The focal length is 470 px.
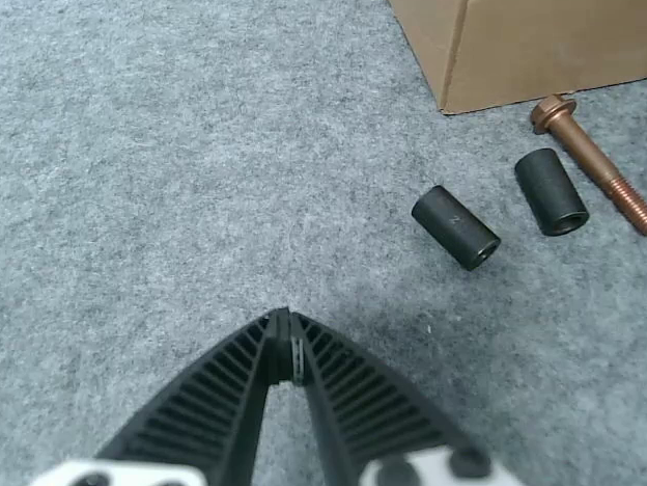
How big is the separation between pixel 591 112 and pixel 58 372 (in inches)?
10.43

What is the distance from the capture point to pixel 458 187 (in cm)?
21.5

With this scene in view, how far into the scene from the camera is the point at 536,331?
7.12 inches

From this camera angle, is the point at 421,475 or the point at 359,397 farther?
the point at 359,397

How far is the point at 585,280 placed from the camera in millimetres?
190

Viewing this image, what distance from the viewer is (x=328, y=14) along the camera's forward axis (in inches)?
11.00

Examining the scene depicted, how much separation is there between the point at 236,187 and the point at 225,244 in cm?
3.1

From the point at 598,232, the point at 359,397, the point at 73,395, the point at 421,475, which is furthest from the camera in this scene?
the point at 598,232

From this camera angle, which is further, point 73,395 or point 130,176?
point 130,176

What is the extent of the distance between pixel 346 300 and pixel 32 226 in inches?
5.84

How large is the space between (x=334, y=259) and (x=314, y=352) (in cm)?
8.9

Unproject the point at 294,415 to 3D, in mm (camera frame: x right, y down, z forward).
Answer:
(-10, 63, 170)

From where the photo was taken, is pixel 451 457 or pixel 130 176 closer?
pixel 451 457

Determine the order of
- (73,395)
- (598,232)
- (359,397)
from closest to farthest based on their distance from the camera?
(359,397) → (73,395) → (598,232)

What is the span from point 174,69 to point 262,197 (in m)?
0.104

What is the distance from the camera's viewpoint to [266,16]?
0.924ft

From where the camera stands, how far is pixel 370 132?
233 mm

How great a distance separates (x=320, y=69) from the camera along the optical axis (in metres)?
0.257

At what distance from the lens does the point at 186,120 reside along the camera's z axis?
9.54 inches

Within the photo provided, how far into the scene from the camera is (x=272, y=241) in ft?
0.673

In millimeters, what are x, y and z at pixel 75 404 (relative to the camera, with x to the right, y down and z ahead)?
(-93, 60, 175)

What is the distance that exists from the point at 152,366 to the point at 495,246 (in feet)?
0.463

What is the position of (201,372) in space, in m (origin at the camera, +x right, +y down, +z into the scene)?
(-0.026, 0.027, 0.099)
